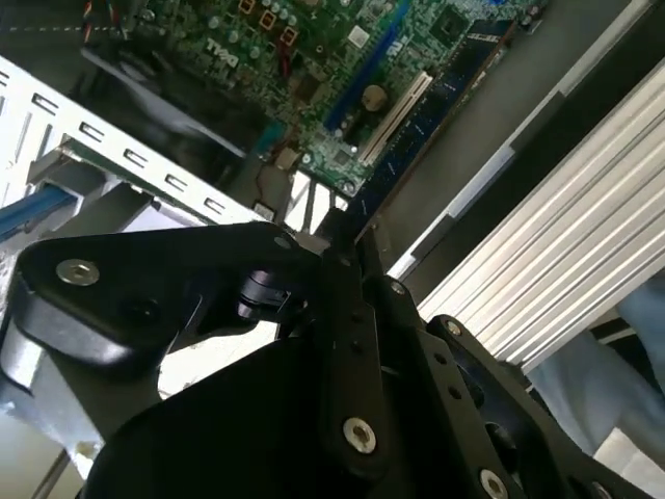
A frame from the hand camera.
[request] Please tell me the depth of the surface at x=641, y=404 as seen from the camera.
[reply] 79.2 cm
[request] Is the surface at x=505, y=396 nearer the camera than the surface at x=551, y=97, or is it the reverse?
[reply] the surface at x=505, y=396
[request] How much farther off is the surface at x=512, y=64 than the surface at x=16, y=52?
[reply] 10.8 cm
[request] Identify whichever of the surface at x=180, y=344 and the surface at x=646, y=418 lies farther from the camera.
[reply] the surface at x=646, y=418
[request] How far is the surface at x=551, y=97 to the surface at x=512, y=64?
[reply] 13.0 cm
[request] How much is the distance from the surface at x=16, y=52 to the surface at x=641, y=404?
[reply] 104.2 cm
